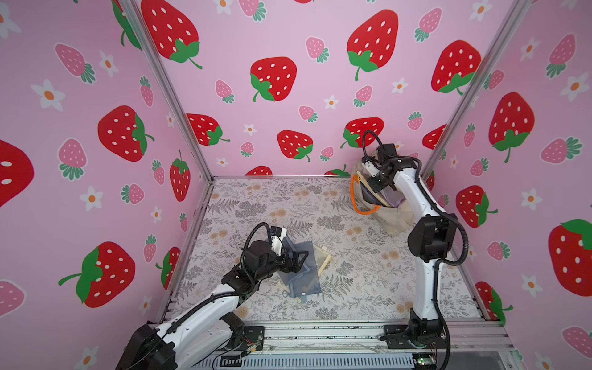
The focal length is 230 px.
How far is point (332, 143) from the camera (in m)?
1.121
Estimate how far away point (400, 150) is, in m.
1.148
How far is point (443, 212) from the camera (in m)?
0.585
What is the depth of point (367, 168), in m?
0.905
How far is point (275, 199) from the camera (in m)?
1.149
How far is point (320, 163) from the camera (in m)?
1.206
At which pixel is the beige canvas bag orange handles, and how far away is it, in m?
(400, 218), 0.913 m
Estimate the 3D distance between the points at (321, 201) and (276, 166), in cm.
31.7
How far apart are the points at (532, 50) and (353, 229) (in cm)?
82.8
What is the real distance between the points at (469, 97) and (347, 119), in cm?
48.6
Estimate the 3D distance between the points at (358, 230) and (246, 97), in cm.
75.3
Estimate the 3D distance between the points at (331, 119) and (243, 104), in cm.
38.7
